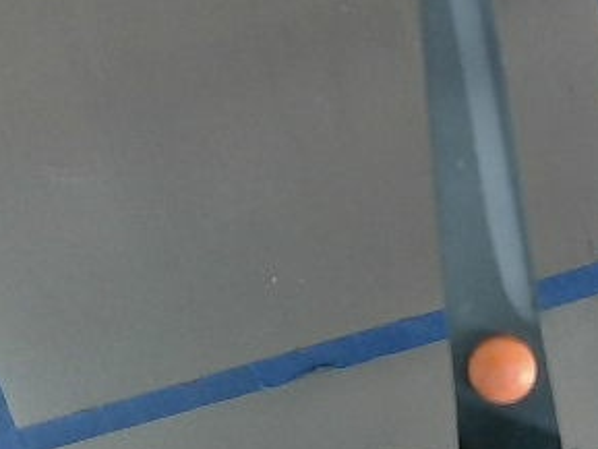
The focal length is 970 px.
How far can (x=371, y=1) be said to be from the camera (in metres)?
0.30

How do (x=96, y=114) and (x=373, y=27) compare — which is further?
(x=96, y=114)

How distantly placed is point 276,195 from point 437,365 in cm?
7.6

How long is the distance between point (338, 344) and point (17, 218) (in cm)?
11.3

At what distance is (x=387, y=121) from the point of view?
0.30 m

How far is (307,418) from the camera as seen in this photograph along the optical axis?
12.68 inches

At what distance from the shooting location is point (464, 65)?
0.14 m

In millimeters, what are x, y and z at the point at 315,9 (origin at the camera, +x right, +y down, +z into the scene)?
(5, -67, 306)

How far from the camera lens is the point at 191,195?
0.32m

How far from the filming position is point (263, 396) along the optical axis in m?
0.32

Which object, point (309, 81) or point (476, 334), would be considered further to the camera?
point (309, 81)

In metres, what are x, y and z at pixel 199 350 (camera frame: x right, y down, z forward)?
(-0.032, 0.042, 0.327)

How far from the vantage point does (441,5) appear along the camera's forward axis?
14.2cm

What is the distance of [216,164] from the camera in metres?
0.32

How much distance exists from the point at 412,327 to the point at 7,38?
0.524 ft

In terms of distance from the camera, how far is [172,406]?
0.33 m

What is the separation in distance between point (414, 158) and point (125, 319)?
0.11m

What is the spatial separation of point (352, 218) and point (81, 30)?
0.10 meters

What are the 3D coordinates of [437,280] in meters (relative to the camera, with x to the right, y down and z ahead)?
(0.044, 0.018, 0.307)

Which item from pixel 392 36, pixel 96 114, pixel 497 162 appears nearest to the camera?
pixel 497 162

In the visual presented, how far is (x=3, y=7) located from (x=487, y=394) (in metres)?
0.24

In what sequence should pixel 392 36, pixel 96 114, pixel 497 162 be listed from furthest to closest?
pixel 96 114
pixel 392 36
pixel 497 162

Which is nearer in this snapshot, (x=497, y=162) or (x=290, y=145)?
(x=497, y=162)
